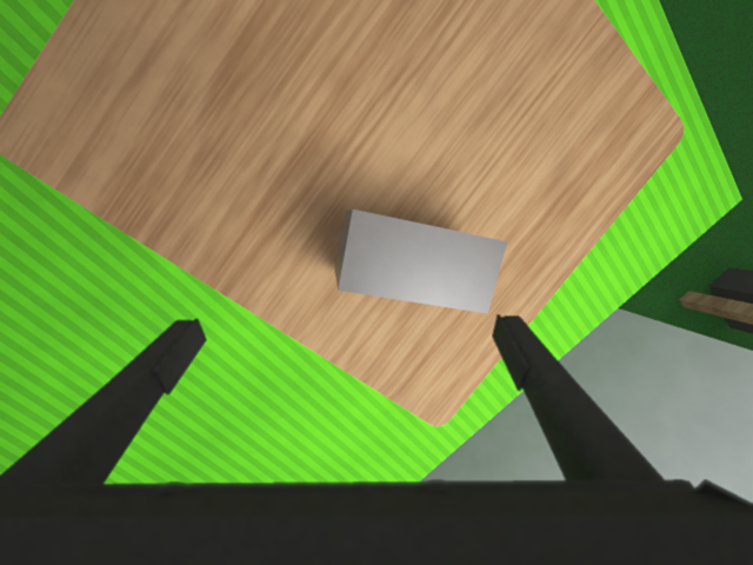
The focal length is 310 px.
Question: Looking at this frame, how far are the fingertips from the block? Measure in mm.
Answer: 116

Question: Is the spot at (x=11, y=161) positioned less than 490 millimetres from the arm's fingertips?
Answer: yes

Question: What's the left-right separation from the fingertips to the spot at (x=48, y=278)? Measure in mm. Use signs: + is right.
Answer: -243

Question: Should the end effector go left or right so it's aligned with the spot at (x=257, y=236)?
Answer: left

